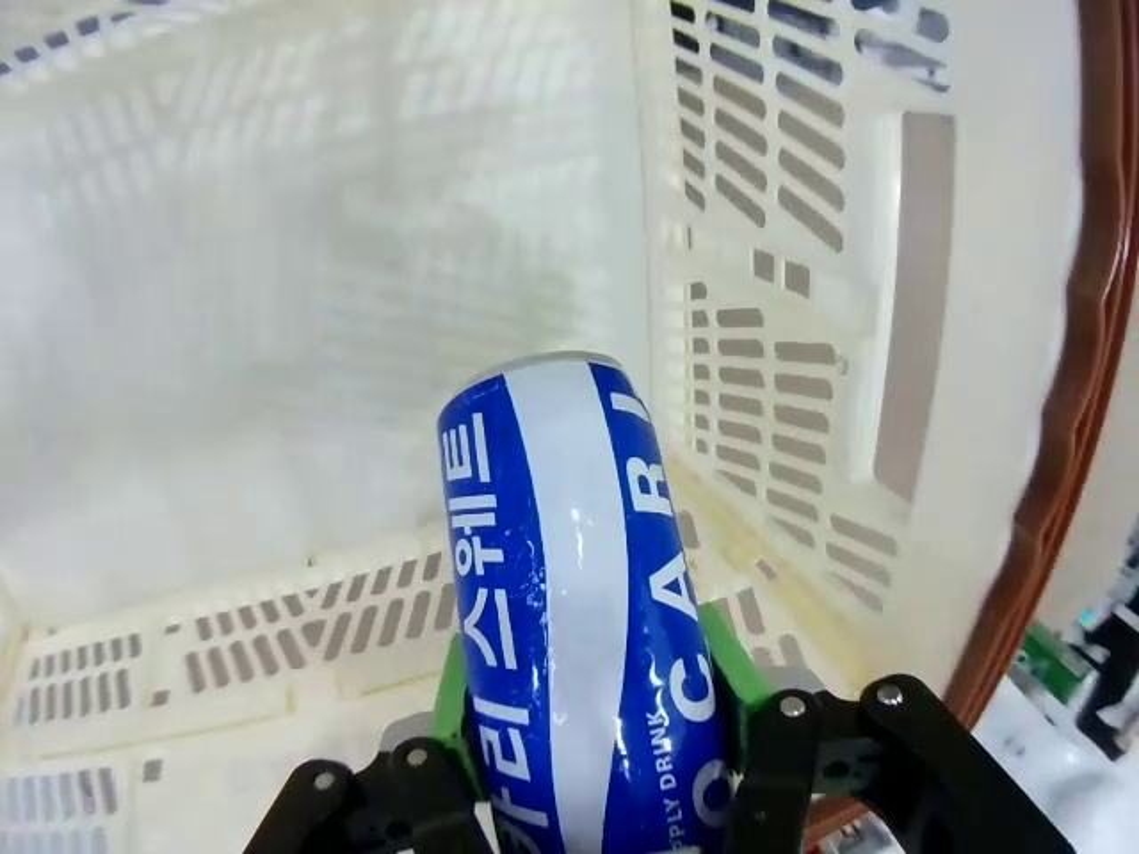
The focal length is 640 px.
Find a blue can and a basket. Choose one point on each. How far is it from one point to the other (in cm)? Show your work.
Blue can: pixel (598, 733), depth ≈ 10.7 cm
Basket: pixel (290, 214), depth ≈ 21.1 cm
Difference across the image ≈ 18.0 cm
Depth difference = 21.1 − 10.7 = 10.4 cm
Total distance = √(difference across the image² + depth difference²) = √(18.0² + 10.4²) = 20.8 cm
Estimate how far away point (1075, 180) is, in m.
0.084
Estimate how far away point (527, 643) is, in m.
0.113
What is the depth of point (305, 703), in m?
0.211
